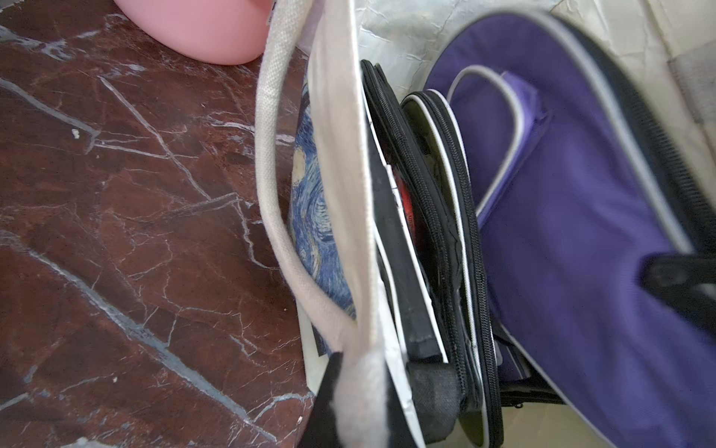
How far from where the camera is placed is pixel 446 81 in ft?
0.71

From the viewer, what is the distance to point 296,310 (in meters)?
0.24

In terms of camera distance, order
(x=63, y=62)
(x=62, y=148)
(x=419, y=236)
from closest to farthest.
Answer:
(x=419, y=236) → (x=62, y=148) → (x=63, y=62)

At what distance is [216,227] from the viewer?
0.755ft

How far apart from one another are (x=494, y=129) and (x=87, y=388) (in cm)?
30.6

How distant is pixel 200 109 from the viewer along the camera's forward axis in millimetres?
266

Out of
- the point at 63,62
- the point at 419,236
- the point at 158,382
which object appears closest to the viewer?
the point at 419,236

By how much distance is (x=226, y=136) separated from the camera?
27.0 cm

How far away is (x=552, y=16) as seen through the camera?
0.16 m

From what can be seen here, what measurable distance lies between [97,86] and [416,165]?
28.8cm

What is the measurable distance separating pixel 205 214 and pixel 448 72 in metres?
0.24

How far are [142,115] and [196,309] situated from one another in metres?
0.18

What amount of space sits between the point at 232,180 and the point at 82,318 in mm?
145

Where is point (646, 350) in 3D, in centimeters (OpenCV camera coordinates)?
(13.6, 5.6, 11.6)

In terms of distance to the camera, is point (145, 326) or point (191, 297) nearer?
point (145, 326)

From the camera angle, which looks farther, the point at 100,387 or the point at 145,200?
the point at 145,200

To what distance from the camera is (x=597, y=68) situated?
0.13 meters

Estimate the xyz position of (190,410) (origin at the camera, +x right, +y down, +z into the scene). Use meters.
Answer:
(-0.116, 0.123, 0.175)

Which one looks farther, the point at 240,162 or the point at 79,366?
the point at 240,162

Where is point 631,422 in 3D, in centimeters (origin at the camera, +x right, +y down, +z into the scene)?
(13.9, 9.4, 12.5)

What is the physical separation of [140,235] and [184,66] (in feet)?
0.62

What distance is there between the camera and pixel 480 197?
0.586 ft

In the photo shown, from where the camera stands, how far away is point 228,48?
279 mm
